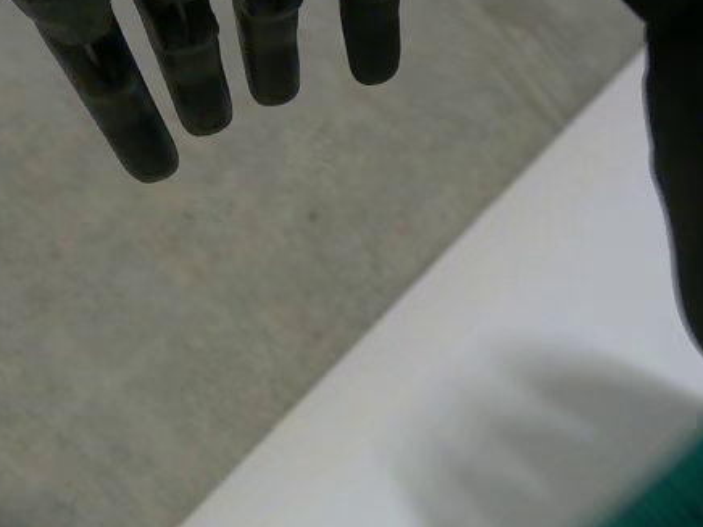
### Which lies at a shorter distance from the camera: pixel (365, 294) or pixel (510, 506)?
Pixel (510, 506)

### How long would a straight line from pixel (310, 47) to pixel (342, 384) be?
26.3 cm

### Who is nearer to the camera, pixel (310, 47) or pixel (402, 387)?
Pixel (402, 387)

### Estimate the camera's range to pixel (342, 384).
47.5 cm

